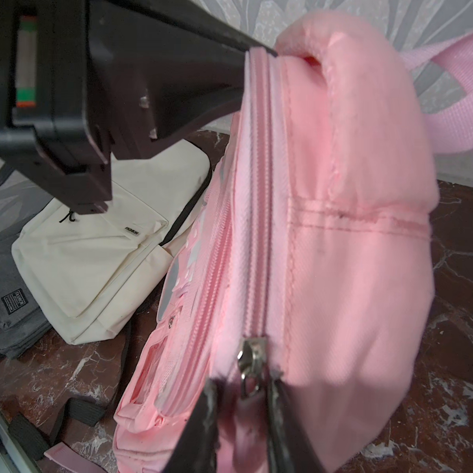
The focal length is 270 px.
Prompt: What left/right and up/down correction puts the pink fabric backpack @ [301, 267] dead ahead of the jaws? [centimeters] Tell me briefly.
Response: 2 centimeters to the right and 4 centimeters up.

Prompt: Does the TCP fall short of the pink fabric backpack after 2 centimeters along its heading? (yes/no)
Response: no

